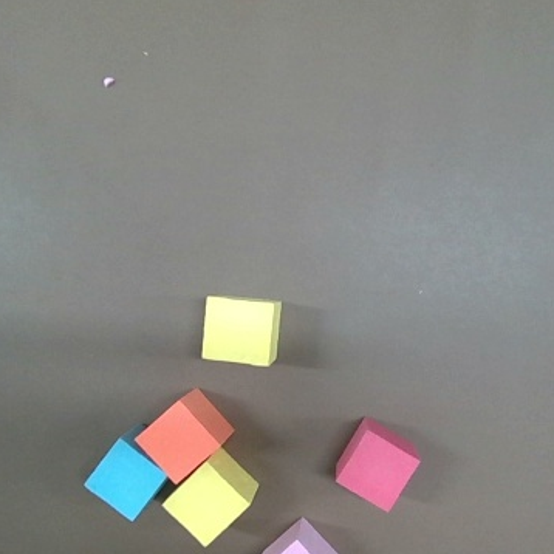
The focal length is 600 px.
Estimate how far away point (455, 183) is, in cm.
58.3
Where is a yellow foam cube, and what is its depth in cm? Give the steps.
Location: (240, 325)
Edges: (205, 327), (278, 334)
Size in pixels = sqrt((278 - 205)^2 + (334 - 327)^2) = 73 px
True size ≈ 6.7 cm
Distance = focal length * true size / size in pixels = 600 * 6.7 / 73 = 55.1 cm
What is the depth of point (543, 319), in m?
0.60
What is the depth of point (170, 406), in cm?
62.1
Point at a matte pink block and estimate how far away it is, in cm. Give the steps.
Location: (378, 463)
Edges: (346, 446), (408, 482)
Size in pixels = sqrt((408 - 346)^2 + (482 - 446)^2) = 72 px
True size ≈ 6.7 cm
Distance = focal length * true size / size in pixels = 600 * 6.7 / 72 = 55.8 cm
